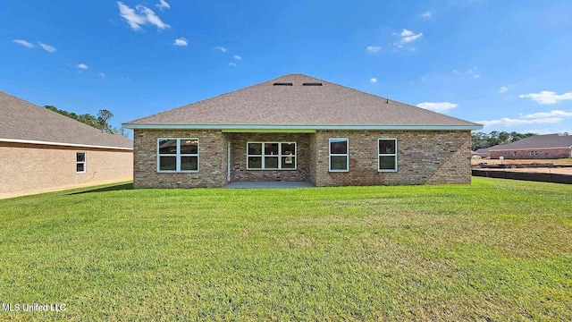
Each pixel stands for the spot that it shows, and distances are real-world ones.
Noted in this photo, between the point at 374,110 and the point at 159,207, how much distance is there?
10.8m

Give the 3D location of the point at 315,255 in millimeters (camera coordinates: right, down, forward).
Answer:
(483, 1566, 4156)

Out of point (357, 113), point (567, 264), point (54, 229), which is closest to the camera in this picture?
point (567, 264)

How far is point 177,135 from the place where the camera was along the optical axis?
11336 mm

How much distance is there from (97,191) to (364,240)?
11826 mm

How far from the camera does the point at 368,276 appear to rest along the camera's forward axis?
3.45 meters

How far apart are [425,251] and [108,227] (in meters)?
6.56

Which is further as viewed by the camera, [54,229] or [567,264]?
[54,229]

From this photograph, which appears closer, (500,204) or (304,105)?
(500,204)

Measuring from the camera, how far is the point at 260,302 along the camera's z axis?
9.40 ft

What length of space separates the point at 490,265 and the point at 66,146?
2026 centimetres

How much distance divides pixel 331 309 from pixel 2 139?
16.5m

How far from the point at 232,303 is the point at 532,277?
13.1 feet

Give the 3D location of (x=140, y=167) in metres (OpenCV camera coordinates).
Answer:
(-6.52, 0.30, 11.23)

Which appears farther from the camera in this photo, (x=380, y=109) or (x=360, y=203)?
(x=380, y=109)

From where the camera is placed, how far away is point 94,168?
17.7 m

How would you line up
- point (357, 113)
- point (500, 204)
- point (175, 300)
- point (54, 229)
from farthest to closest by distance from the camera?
point (357, 113) > point (500, 204) > point (54, 229) > point (175, 300)

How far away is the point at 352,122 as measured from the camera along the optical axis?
1149 cm

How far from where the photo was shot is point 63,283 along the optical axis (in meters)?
3.29

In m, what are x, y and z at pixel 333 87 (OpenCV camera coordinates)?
(3.09, -4.77, 16.17)

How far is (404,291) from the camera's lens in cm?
311

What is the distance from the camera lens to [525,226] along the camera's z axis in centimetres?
551

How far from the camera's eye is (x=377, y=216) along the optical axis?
6500 millimetres
